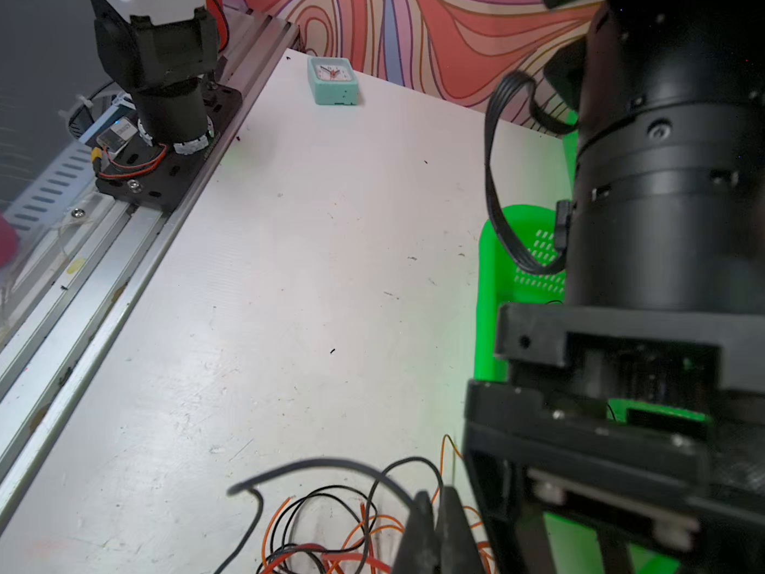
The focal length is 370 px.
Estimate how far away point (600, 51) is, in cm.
11.4
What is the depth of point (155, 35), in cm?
29.2
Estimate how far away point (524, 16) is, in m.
0.570
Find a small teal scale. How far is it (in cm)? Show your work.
Pixel: (329, 71)
Opposite edges: (308, 81), (357, 81)
Apparent span = 357 − 308 = 49 px
Physical span ≈ 6.5 cm
Distance from the camera = focal length × physical span / apparent span = 370 × 6.5 / 49 = 49.1 cm
